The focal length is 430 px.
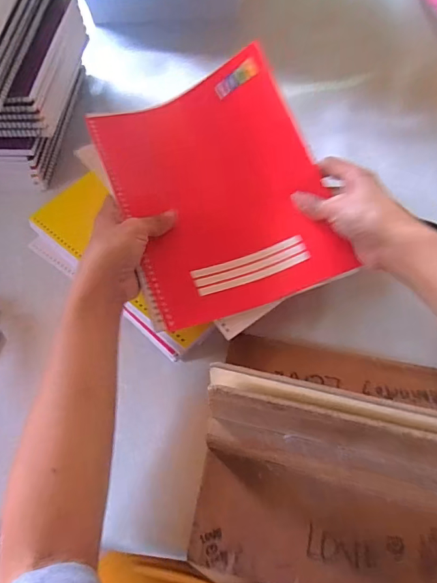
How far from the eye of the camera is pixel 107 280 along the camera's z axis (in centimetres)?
34.1

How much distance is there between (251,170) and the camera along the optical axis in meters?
0.435

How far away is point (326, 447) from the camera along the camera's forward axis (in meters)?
0.320

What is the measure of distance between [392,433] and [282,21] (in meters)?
0.694

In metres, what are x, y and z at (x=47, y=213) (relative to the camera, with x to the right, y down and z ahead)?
(-0.200, -0.089, 0.488)

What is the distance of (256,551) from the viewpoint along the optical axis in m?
0.322

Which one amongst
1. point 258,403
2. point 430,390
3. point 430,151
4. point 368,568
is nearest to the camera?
point 258,403

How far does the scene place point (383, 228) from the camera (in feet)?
1.154

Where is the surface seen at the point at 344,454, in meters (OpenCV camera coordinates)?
(0.093, 0.123, 0.319)

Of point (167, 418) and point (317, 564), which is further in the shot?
point (167, 418)

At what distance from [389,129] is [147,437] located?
485 millimetres

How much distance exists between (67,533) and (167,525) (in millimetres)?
121

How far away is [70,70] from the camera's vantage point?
0.550m

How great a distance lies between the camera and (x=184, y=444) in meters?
0.400

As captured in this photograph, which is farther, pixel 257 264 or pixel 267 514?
pixel 257 264

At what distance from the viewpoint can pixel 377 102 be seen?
60.4 cm

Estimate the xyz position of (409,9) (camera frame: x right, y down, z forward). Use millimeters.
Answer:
(290, -431, 701)

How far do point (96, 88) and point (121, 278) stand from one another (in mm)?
401

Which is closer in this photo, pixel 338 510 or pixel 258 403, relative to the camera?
pixel 258 403

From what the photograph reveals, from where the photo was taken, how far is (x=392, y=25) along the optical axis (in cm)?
69.9

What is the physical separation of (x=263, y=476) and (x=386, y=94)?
52.8 centimetres

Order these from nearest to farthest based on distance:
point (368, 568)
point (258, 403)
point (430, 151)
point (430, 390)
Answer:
point (258, 403) < point (368, 568) < point (430, 390) < point (430, 151)

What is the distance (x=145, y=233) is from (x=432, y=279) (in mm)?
231
